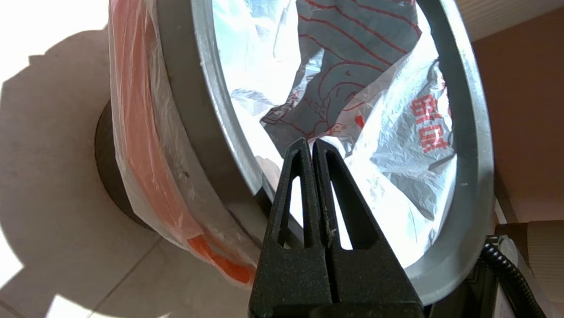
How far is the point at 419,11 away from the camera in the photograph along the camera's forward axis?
0.252 metres

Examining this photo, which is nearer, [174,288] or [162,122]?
[162,122]

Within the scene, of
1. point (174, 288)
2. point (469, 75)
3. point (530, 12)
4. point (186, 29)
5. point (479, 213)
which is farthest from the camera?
point (530, 12)

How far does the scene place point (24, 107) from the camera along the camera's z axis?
0.263 meters

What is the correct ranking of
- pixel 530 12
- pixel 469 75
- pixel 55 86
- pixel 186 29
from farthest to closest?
pixel 530 12 → pixel 55 86 → pixel 469 75 → pixel 186 29

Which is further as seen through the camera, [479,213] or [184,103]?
[479,213]

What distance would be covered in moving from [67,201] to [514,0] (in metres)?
0.768

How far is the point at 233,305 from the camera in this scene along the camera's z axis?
1.226 feet

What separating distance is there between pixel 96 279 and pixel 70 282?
2.0 centimetres

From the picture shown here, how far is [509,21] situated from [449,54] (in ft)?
1.771

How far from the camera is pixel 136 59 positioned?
0.118 metres

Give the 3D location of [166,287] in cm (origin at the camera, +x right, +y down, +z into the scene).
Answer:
(-11.8, 13.0, 32.6)

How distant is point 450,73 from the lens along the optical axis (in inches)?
9.95

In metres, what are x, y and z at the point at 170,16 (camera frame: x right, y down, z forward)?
(-0.037, -0.047, 0.107)

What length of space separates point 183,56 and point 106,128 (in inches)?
9.00

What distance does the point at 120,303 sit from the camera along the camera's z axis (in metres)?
0.295

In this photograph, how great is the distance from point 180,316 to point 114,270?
86 mm

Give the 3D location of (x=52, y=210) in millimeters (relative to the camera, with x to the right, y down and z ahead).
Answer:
(-192, 43, 267)

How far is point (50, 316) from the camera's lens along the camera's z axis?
0.259 metres

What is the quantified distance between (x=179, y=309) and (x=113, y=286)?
2.88 inches

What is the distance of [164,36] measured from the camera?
10.7 centimetres

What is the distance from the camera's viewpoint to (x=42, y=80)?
0.273 meters
